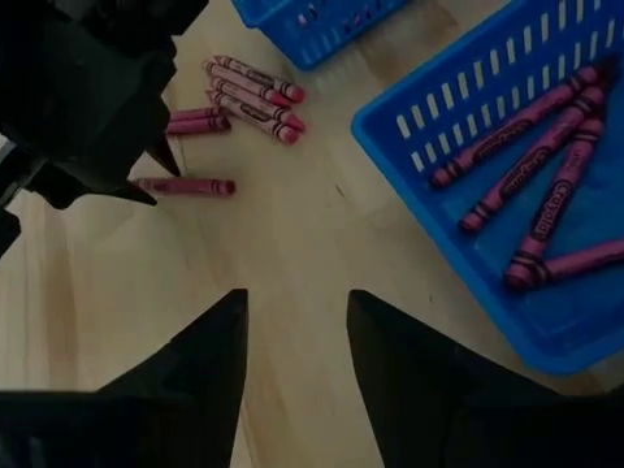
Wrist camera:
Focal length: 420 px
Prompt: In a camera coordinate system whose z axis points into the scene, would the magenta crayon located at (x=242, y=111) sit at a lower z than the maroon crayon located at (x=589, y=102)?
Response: no

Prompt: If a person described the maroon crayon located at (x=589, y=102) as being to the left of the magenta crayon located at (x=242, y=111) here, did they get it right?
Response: no

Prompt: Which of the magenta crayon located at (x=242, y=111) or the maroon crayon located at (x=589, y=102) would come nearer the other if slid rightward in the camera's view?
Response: the magenta crayon

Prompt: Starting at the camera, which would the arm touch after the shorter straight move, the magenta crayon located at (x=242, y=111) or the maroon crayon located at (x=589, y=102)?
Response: the maroon crayon

